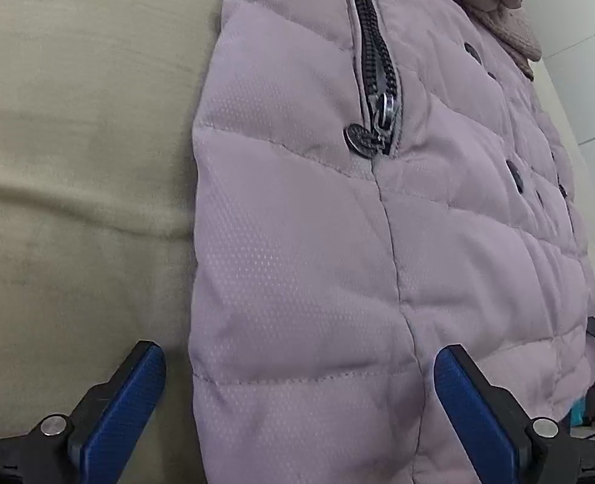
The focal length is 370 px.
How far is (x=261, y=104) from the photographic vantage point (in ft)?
0.408

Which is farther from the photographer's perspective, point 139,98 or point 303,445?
point 139,98

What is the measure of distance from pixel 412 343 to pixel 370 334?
25 millimetres

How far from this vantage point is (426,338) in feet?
0.471

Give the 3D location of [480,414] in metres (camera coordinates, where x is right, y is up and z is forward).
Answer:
(0.047, -0.044, 0.081)

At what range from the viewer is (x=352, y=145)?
0.150 metres

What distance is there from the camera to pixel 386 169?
16.0 cm

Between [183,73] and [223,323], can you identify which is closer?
[223,323]

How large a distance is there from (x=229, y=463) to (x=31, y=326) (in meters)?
0.073

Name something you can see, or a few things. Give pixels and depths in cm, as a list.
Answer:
- mauve quilted puffer jacket [342, 234]: 13.3 cm
- beige bedsheet [6, 112]: 9.9 cm

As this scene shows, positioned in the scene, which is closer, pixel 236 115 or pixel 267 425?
pixel 267 425

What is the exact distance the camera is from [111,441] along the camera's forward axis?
0.071m

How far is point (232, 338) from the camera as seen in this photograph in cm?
10.0

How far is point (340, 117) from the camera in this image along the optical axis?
150 mm

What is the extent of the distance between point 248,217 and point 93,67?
0.306ft

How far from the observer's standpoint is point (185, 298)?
12.8cm

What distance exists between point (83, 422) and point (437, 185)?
0.573 ft

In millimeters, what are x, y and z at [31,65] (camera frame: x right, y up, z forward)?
(-103, 69, 107)
